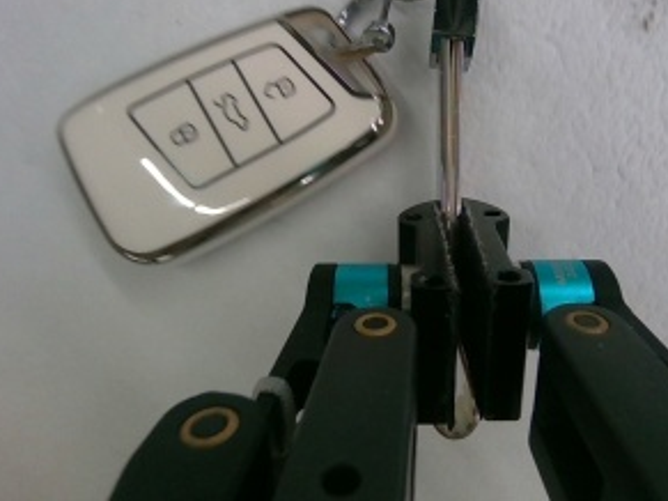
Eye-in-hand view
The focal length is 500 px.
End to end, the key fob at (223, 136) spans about 0.072m.
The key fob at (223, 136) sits 0.114m from the camera.
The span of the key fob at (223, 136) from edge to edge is 0.044m.
